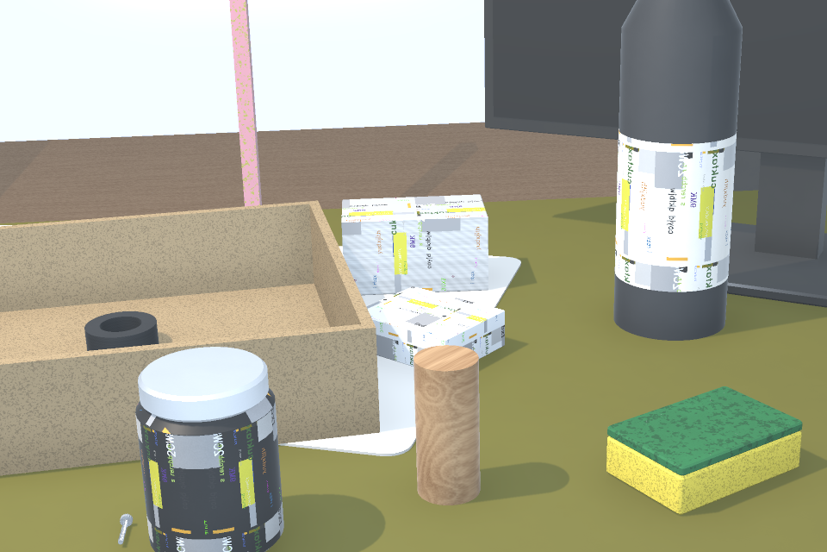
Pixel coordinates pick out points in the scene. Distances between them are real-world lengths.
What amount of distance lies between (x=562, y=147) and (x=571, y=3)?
393.2cm

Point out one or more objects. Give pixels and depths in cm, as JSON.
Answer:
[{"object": "bolt", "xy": [125, 523], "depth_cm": 74.3}, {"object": "box", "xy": [416, 243], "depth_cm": 108.1}]

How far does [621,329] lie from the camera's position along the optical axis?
3.325ft

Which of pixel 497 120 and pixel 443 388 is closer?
pixel 443 388

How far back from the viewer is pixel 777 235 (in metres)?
1.136

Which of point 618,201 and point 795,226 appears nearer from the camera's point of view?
point 618,201

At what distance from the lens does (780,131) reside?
3.596ft

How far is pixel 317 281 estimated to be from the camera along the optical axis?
3.565 ft

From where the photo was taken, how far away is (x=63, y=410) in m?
0.803

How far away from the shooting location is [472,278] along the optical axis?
1094mm

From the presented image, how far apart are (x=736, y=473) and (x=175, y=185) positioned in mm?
4080

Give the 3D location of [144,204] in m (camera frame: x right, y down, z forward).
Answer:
(-0.934, -0.247, 4.453)

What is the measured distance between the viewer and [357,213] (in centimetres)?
109.3

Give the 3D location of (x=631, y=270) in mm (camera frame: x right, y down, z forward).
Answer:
(168, -4, 989)

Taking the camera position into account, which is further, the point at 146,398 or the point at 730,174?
the point at 730,174

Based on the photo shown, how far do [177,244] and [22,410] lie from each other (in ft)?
1.014

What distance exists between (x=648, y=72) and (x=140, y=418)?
457mm

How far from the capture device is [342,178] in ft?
15.460
